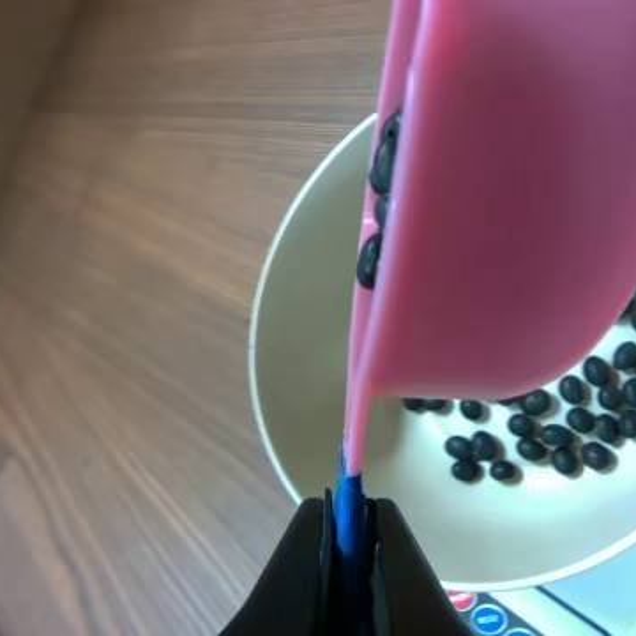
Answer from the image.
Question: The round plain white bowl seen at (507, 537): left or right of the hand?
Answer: right

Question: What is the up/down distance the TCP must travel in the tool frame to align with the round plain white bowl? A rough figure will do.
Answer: down: 7 centimetres

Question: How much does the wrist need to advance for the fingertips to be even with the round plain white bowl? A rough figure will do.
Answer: about 7 centimetres

